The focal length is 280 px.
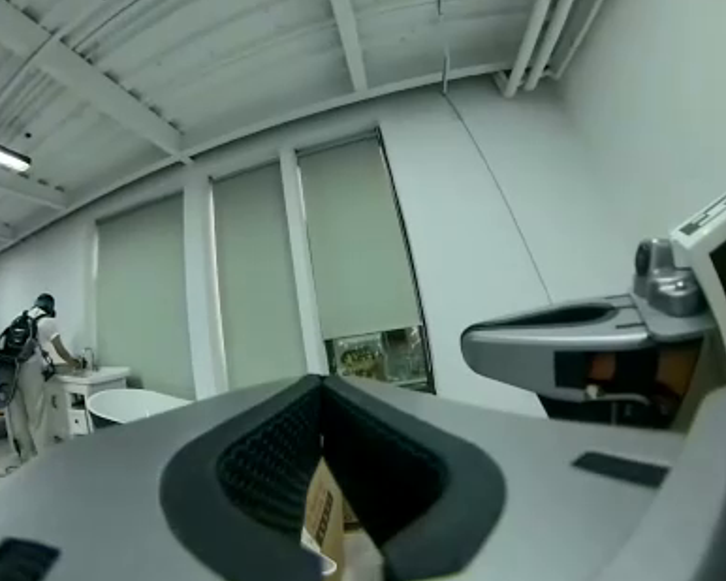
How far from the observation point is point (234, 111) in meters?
1.92

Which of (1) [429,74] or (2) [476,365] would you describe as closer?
(2) [476,365]

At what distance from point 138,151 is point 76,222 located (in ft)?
4.96

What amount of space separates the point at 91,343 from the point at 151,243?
4.516ft

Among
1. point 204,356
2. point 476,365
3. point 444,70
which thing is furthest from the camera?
point 204,356

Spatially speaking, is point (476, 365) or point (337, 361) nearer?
point (476, 365)

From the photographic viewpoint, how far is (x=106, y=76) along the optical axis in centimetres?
109.8

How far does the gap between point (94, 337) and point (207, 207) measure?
2.04m

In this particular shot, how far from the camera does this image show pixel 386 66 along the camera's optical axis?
5.859ft

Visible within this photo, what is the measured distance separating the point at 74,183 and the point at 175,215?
4.966ft

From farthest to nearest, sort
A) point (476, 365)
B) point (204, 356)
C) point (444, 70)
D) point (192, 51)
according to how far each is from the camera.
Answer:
1. point (204, 356)
2. point (444, 70)
3. point (192, 51)
4. point (476, 365)

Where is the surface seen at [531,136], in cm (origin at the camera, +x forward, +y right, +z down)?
(189.3, 135.0, -112.2)

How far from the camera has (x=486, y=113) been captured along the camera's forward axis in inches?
76.35

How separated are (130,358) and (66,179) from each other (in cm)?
216.4

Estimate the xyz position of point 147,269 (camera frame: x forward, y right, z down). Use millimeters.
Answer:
(2319, -2108, -136)

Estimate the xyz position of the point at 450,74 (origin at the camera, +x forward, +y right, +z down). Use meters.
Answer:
(1.803, 0.744, -1.619)

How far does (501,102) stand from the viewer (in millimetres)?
1925

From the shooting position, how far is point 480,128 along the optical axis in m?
1.95

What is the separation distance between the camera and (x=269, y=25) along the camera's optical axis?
4.033 ft

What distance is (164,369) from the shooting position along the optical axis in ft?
7.36

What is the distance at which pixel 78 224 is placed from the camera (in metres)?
2.36

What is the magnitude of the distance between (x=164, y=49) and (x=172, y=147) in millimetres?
926

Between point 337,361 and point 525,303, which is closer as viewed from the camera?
point 525,303
